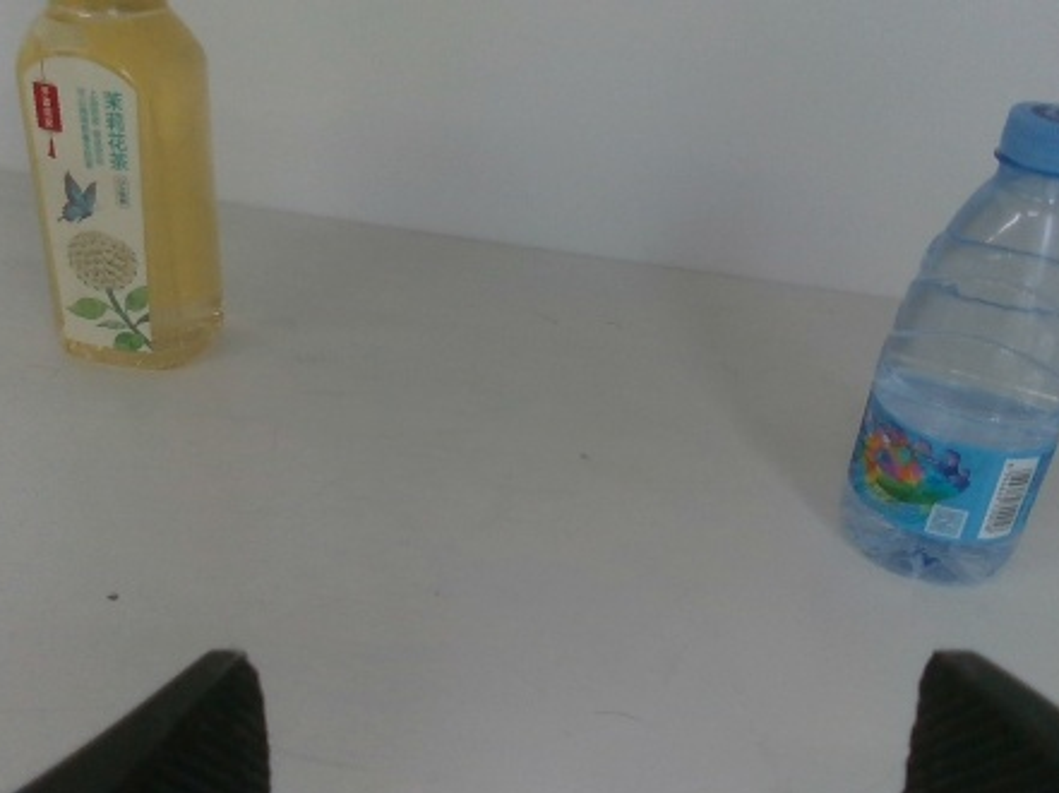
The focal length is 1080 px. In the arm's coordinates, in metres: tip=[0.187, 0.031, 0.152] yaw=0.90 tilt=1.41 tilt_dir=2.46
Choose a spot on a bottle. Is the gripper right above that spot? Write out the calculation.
Bottle: at (973, 395)
Spot straight below the gripper: below the picture
Gap right in the picture ~ 0.144 m
Gap up in the picture ~ 0.233 m
Picture right, in the arm's axes = (cos(yaw), sin(yaw)) = (cos(0.90), sin(0.90)) = (0.622, 0.783)
Picture up, in the arm's axes = (-sin(yaw), cos(yaw)) = (-0.783, 0.622)
Move = gap right * picture right + gap up * picture up = 0.144 * (0.622, 0.783) + 0.233 * (-0.783, 0.622) = (-0.093, 0.258) m
New position = tip + move = (0.187, 0.031) + (-0.093, 0.258) = (0.094, 0.289) m
Length of the move = sqrt((-0.093)**2 + 0.258**2) = 0.274 m
Lined up (within 0.02 m)? 0.274 >= 0.02, so no
